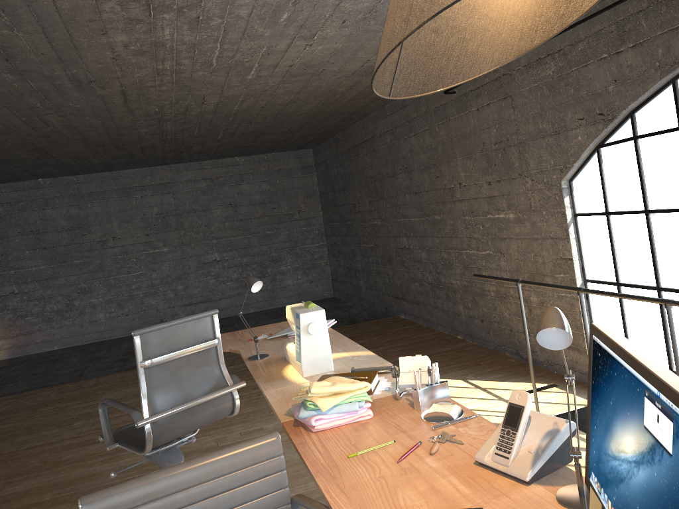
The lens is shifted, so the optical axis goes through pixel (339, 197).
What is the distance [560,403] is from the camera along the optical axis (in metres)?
3.67

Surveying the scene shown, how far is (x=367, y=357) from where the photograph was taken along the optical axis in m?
2.62

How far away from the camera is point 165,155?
27.2ft

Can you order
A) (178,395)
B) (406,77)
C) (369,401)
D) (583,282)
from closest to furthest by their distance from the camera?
(406,77) < (369,401) < (178,395) < (583,282)

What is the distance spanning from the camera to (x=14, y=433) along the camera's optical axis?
4696 millimetres

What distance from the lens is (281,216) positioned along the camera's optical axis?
9.95 meters

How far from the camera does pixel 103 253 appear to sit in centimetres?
913

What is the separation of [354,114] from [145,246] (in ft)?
14.3

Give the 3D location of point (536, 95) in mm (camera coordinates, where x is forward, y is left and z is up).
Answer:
(4062, -1365, 712)

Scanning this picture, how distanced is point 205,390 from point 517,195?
9.03 ft

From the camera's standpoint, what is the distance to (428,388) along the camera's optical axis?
1895 mm

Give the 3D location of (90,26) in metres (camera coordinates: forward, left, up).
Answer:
(2.99, 1.27, 0.87)

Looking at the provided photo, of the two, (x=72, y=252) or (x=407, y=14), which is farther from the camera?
(x=72, y=252)

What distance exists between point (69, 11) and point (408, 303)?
506 centimetres

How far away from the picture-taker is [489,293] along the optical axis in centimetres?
503

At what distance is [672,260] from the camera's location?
1905 centimetres

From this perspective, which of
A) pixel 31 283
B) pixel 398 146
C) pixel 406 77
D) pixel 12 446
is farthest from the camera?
pixel 31 283

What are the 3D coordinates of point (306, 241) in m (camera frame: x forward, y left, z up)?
(10.04, 0.56, -0.75)

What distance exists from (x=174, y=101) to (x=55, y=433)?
9.20 ft

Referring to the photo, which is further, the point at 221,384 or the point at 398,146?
the point at 398,146

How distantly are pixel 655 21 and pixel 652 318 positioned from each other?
1847 cm

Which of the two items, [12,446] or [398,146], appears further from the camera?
[398,146]

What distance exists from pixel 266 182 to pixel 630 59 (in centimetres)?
728
